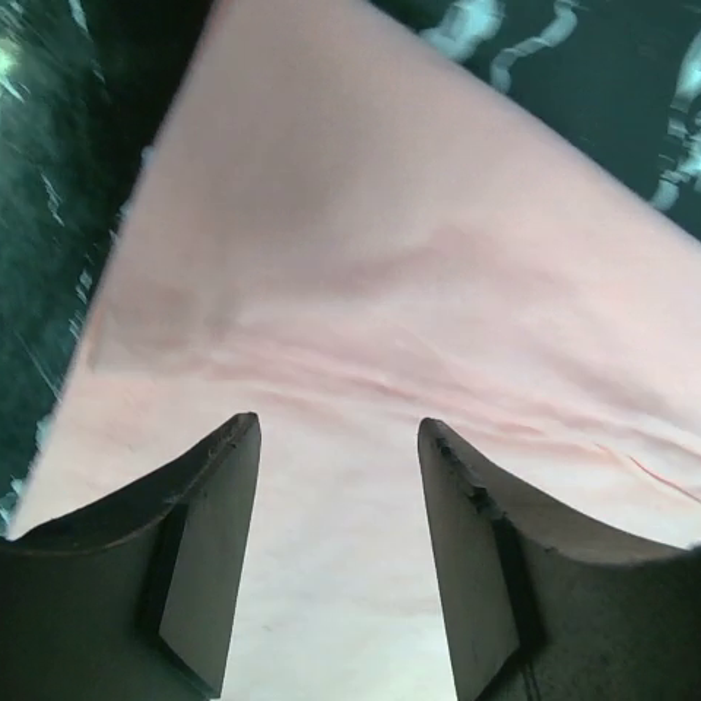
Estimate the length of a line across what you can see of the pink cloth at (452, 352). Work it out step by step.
True size ≈ 24.6 cm
Opposite edges: (232, 649), (592, 165)
Size in the image = sqrt((592 - 232)^2 + (649 - 165)^2) = 603 px
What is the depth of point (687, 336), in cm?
24.4
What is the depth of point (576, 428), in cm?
25.3
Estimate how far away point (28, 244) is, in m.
0.143
